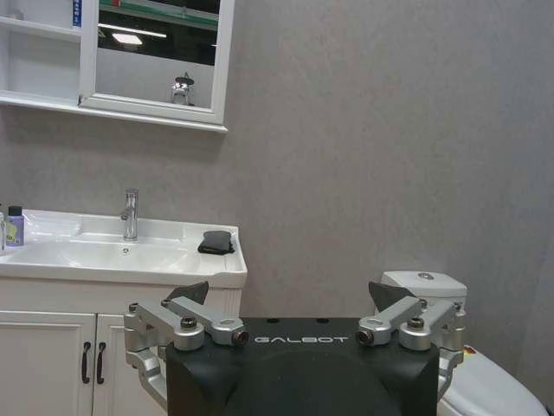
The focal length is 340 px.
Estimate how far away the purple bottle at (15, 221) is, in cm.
106.1
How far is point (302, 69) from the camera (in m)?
1.283
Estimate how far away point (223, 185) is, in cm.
131.4
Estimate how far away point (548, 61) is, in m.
1.437
